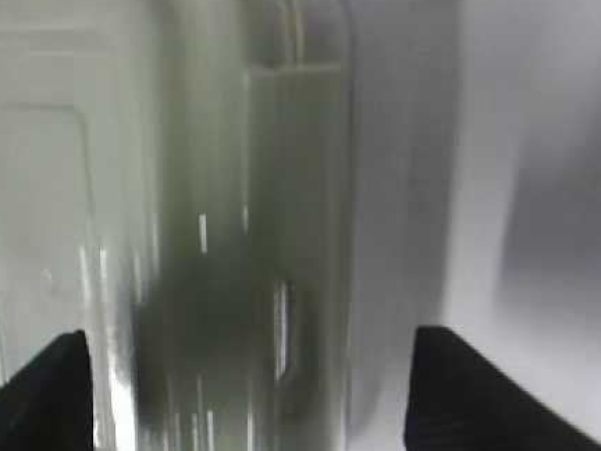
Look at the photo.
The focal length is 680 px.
Identify whichever of point (11, 412) and point (32, 45) lies farther from the camera.
point (32, 45)

Identify whichever of point (230, 117) and point (518, 423) lies farther from the camera.
point (230, 117)

Identify whichever of point (18, 429) and point (32, 7) lies farther from the camera.
point (32, 7)

At what distance from the camera does point (253, 350) appear, in m? Round it. Leave out the unit.
0.12

distance from point (253, 350) to point (230, 117), in m? Round it. Leave out the unit.
0.04

